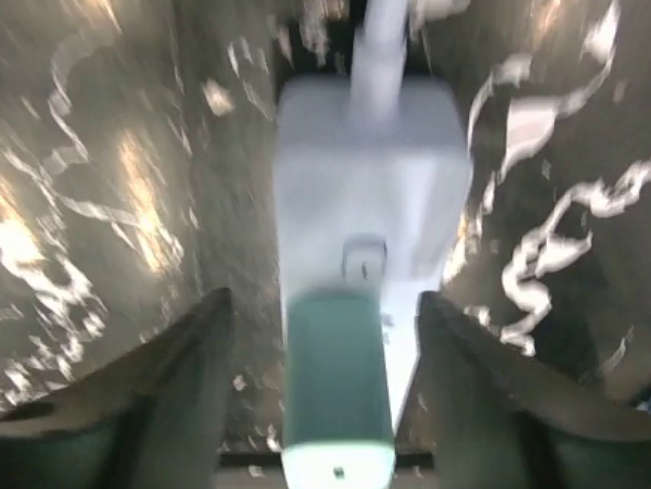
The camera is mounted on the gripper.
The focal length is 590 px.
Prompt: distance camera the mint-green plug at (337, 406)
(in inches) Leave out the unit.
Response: 5.4

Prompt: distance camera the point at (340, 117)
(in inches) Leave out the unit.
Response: 4.8

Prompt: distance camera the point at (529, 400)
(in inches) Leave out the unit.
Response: 3.0

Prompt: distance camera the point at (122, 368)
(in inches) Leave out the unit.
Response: 3.7

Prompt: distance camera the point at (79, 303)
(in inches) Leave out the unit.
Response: 8.5

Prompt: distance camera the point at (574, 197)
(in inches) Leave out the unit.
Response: 6.8

